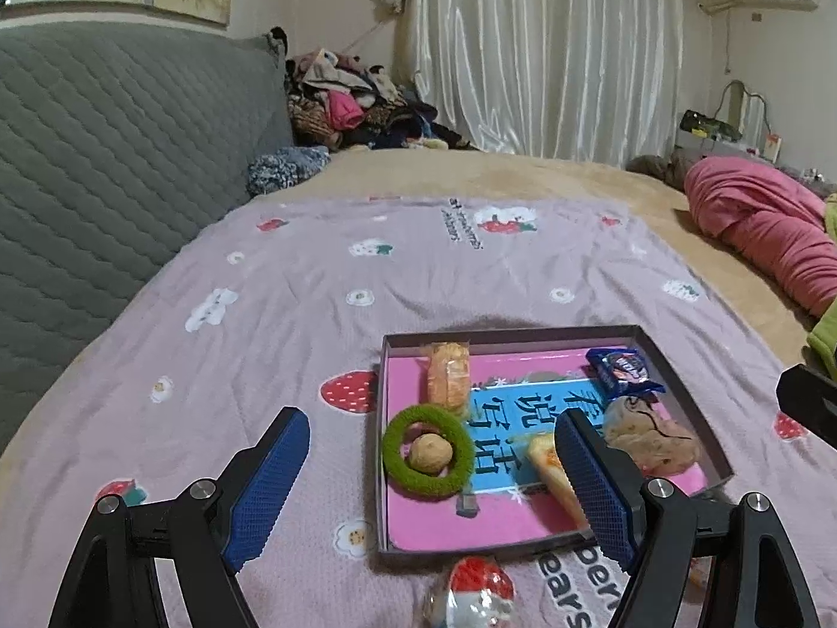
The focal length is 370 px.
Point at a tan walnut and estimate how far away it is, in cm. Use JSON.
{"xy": [431, 452], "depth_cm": 27.4}
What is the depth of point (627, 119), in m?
2.327
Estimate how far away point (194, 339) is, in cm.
39.0
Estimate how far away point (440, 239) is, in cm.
63.4
